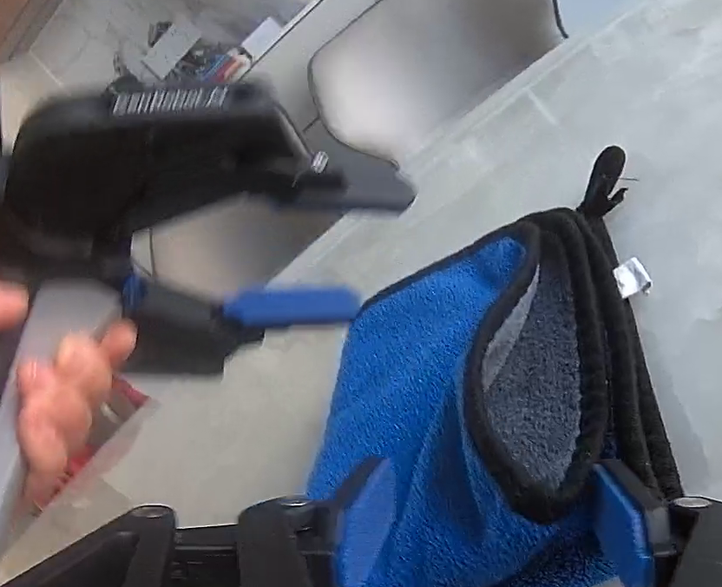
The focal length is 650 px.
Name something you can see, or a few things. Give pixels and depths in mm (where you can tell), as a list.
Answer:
- grey underside (539, 382)
- beige moulded chair (436, 27): 1034 mm
- small silvery tag (633, 277): 228 mm

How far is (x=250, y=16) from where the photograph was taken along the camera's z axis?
1.53 meters

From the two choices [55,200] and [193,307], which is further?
[193,307]

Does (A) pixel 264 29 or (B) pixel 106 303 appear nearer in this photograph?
(B) pixel 106 303

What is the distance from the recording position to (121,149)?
0.581 feet

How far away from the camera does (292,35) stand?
1234mm

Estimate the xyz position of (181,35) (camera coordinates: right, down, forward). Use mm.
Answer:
(-495, -672, 1580)

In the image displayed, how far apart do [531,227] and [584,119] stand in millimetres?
146

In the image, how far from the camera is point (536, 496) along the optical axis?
5.91 inches

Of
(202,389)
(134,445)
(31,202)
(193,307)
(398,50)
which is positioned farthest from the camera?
(398,50)

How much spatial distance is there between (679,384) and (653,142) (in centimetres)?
15.8

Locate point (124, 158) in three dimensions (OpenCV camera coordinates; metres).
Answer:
(-0.070, -0.039, 0.179)

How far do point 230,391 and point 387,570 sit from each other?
0.37m

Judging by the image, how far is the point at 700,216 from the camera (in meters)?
0.23

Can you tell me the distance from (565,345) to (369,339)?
0.383 ft

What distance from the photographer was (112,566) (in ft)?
0.27

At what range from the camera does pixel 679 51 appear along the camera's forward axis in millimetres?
339

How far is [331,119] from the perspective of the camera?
1104 millimetres
